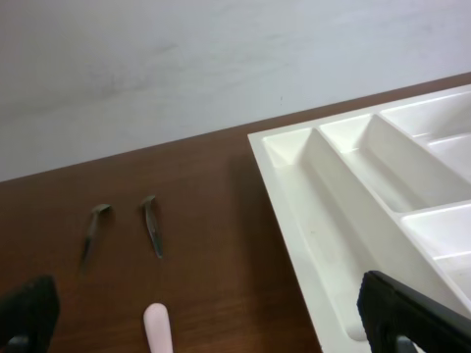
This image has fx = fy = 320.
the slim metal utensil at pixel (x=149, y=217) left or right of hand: left
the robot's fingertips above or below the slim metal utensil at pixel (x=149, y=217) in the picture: below
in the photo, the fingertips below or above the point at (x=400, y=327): above
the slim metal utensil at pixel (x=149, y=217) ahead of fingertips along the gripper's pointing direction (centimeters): 28.9
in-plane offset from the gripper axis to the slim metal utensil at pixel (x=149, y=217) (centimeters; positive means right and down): -8.3, 16.4
